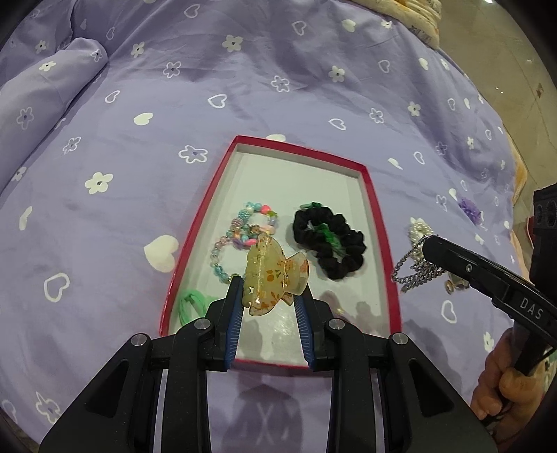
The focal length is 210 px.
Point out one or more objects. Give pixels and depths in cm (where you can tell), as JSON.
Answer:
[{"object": "pastel beaded bracelet", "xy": [240, 233]}, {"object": "lilac bedspread", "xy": [139, 174], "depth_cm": 24.0}, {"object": "red-rimmed tray", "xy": [378, 240], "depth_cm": 24.3}, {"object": "green hair tie", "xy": [191, 300]}]

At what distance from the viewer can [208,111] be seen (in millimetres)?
334

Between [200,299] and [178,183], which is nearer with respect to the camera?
[200,299]

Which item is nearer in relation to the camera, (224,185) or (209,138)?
(224,185)

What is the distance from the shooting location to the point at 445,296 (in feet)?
0.74

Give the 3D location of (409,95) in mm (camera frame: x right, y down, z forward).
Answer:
(377, -358, 399)

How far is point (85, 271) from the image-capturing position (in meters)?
0.16

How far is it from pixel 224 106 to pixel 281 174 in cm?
18.3

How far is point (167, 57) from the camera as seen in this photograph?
1.035 ft

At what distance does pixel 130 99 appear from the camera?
1.004ft

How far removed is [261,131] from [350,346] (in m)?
0.35

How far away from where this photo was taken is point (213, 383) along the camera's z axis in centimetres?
14.0

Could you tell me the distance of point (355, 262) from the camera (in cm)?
21.5

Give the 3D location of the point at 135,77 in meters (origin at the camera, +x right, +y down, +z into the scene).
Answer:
(-0.297, -0.339, 0.319)

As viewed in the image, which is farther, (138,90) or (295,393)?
(138,90)

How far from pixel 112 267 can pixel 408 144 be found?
62.1 cm

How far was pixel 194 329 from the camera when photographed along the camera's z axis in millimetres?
75

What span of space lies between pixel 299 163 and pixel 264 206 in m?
0.11
